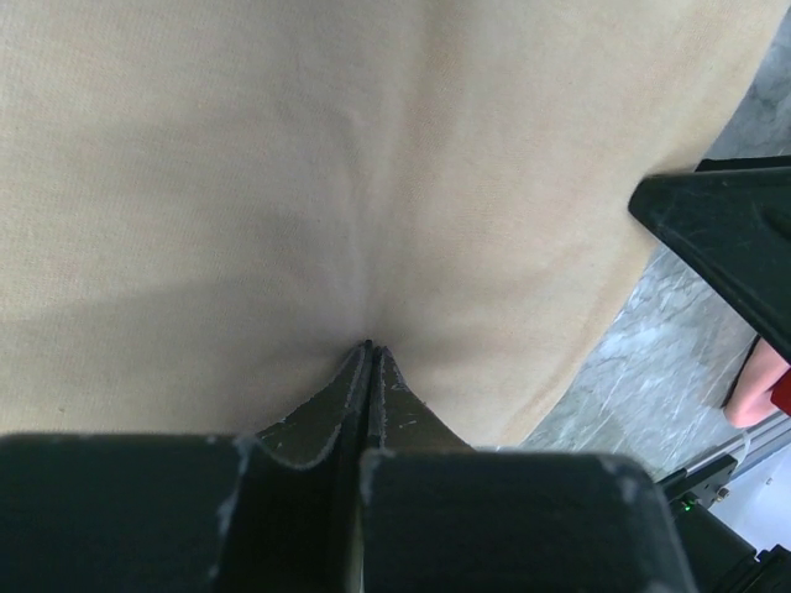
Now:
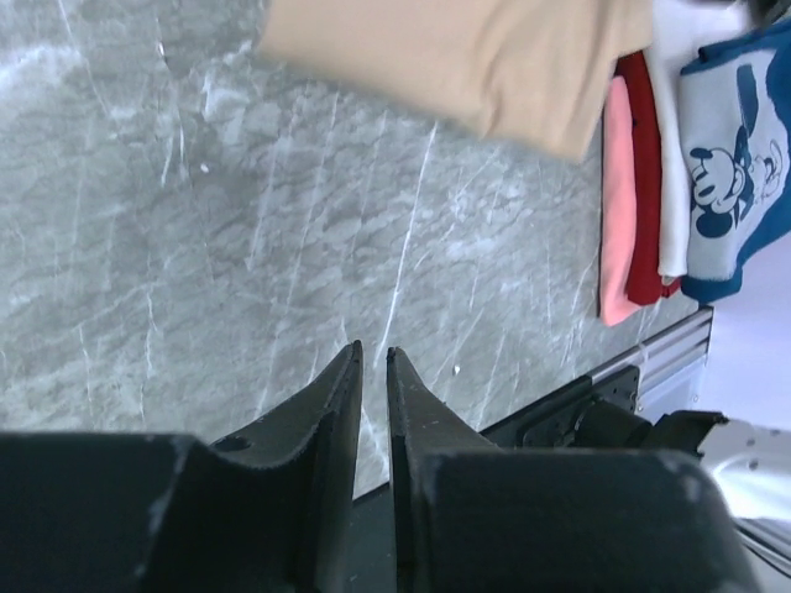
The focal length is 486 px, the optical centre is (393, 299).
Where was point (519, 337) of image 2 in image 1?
[637, 439]
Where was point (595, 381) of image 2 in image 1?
[689, 473]
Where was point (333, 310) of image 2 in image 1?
hidden
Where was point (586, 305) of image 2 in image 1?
[717, 397]
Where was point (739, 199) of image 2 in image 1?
out of view
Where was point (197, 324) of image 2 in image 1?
hidden
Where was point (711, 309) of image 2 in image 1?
out of view
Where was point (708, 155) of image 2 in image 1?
out of view
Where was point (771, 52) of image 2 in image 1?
out of view
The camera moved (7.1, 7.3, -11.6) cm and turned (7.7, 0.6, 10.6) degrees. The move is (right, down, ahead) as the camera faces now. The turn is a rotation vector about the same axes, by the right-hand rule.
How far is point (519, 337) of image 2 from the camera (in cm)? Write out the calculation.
In image 1: (637, 439)
Lens distortion: small
Without the rotation = (637, 439) rotated by (-7.7, -0.6, -10.6) degrees = (669, 462)
Disparity in x = 669 - 519 = 150 px
Pixels from centre = 669 - 393 = 276 px
Depth = (focal length · move right - pixels from centre · move ahead) / disparity = (486 · 7.1 - 276 · (-11.6)) / 150 = (3450.6 - (-3201.6)) / 150 = 6652.2 / 150 = 44.3 cm
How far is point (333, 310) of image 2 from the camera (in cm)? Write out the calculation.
In image 1: hidden, so can't triangulate
Estimated depth ≈ 31.7 cm
